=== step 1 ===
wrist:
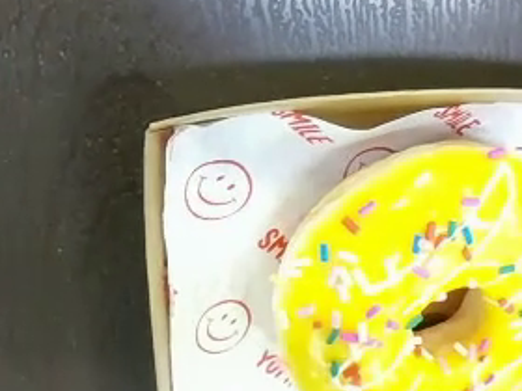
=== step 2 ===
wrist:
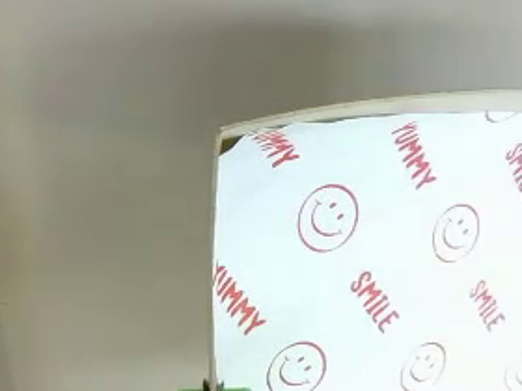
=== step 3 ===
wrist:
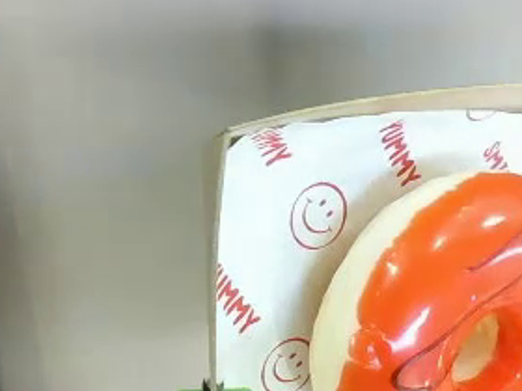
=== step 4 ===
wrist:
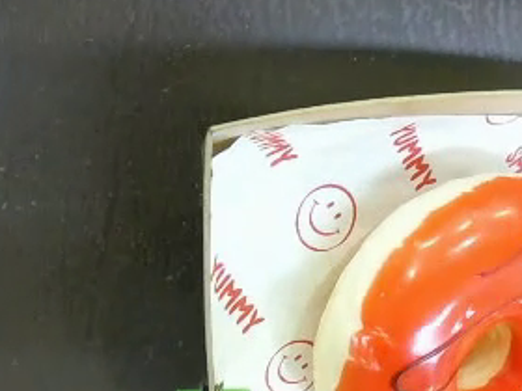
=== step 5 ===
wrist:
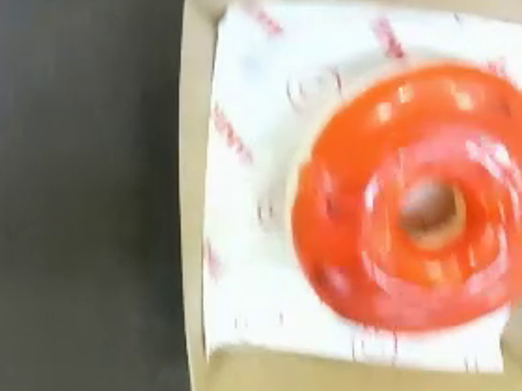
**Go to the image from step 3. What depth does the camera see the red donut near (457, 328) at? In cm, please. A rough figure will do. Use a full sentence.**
The red donut near (457, 328) sits 15 cm from the camera.

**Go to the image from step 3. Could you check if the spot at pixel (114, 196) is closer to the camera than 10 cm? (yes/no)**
no

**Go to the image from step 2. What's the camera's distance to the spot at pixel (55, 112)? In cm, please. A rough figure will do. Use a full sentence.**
The spot at pixel (55, 112) is at a depth of 28 cm.

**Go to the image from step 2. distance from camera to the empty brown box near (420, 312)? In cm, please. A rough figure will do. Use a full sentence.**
The distance between the lens and the empty brown box near (420, 312) is 17 cm.

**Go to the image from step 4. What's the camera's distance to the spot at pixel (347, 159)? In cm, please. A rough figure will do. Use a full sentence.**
The depth of the spot at pixel (347, 159) is 16 cm.

